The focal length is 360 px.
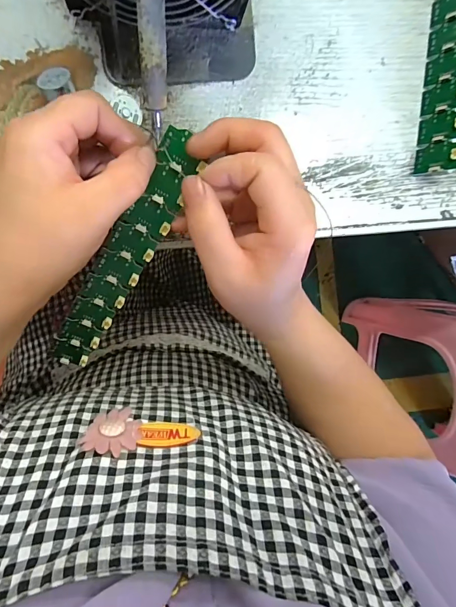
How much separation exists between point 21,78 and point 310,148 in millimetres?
217

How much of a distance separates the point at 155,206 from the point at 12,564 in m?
0.19

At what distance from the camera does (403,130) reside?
29.3cm

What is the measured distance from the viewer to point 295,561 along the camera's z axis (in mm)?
182

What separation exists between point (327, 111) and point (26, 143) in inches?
8.71

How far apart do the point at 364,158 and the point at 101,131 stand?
20.2 centimetres

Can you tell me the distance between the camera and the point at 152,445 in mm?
217

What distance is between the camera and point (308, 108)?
27.8 centimetres

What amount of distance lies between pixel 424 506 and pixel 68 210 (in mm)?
293

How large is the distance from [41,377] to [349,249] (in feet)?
2.68

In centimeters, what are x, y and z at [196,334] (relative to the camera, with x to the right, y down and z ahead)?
(-3.8, 3.4, 41.3)

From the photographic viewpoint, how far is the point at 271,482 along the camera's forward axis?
8.60 inches

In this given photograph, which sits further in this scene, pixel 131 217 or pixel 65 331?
pixel 65 331

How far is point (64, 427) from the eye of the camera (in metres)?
0.22

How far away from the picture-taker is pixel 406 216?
298 mm

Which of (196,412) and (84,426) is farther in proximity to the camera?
(196,412)

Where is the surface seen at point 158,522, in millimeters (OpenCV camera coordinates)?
(-34, 103, 173)

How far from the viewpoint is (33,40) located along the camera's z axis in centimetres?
23.8

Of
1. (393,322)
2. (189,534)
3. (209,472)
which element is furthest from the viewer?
(393,322)

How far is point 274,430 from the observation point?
0.837ft

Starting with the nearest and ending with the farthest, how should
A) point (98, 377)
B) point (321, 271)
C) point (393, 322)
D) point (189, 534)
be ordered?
1. point (189, 534)
2. point (98, 377)
3. point (393, 322)
4. point (321, 271)

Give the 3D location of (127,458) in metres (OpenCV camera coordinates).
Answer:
(-0.059, 0.088, 0.207)

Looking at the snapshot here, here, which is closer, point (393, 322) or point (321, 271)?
point (393, 322)
